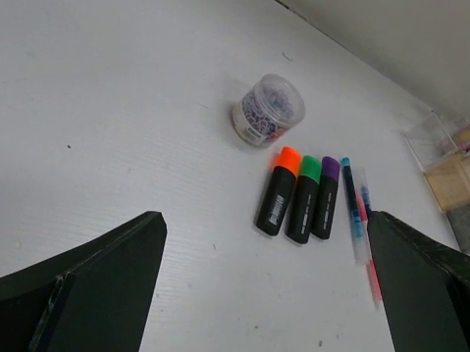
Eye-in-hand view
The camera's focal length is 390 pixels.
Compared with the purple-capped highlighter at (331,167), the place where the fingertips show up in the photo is lower.
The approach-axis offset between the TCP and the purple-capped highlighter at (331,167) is 8.2 inches.
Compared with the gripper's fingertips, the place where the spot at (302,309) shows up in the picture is lower.
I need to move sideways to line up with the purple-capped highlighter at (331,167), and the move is 2.6 inches to the right.
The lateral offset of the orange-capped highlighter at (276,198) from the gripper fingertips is 0.1 inches to the right.
